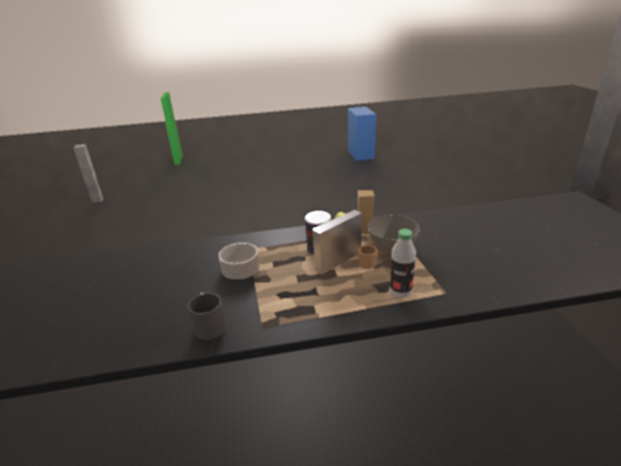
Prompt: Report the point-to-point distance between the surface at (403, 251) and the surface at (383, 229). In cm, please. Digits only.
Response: 28.7

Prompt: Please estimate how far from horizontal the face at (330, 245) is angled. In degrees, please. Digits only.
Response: 90

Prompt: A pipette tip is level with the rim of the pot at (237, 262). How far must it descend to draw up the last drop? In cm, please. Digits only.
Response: 4.8

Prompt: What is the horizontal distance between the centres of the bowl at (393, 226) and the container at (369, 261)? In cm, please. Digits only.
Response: 10.7

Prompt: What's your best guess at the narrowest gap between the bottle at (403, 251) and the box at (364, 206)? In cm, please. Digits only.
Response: 26.2

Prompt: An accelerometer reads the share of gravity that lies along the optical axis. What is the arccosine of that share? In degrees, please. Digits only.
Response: 60

